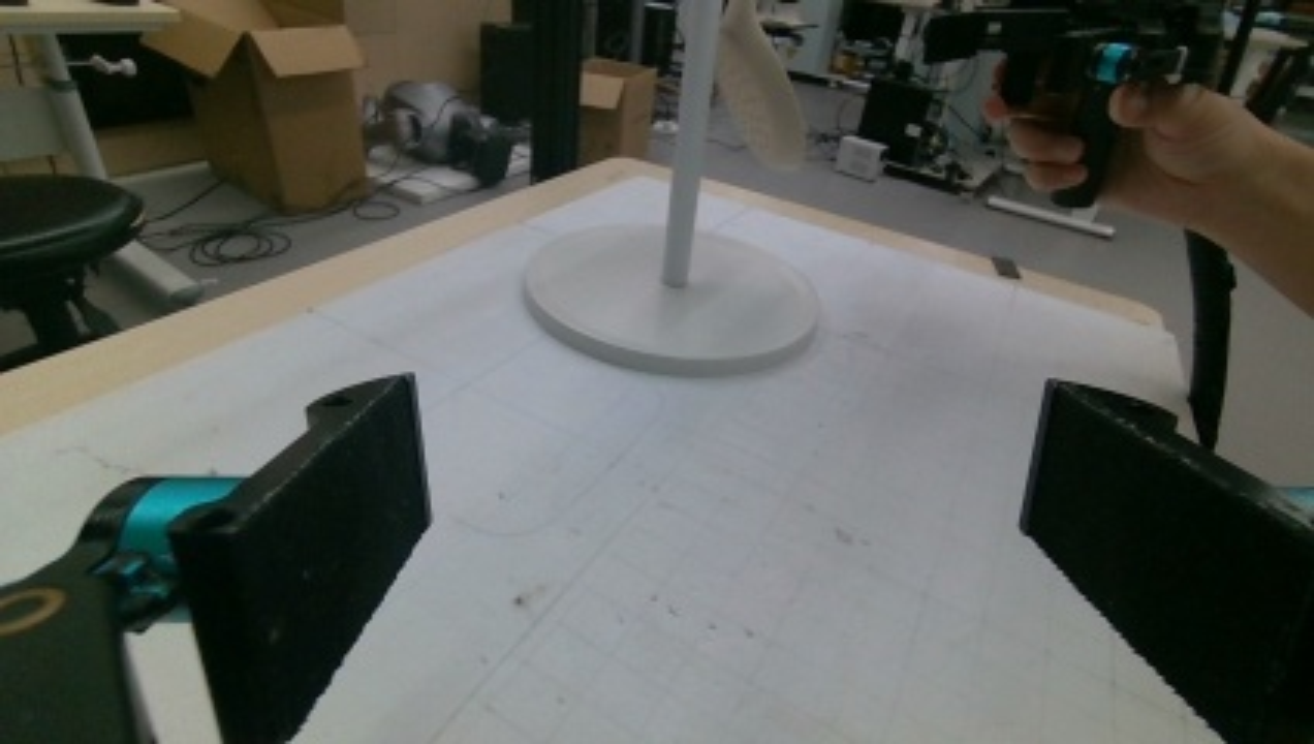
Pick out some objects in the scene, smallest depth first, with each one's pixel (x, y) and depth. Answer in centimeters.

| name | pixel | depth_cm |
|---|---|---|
| white round-base stand | [674, 299] | 45.4 |
| black round stool | [54, 230] | 87.7 |
| brown cardboard box | [274, 97] | 178.9 |
| brown cardboard box | [618, 97] | 237.8 |

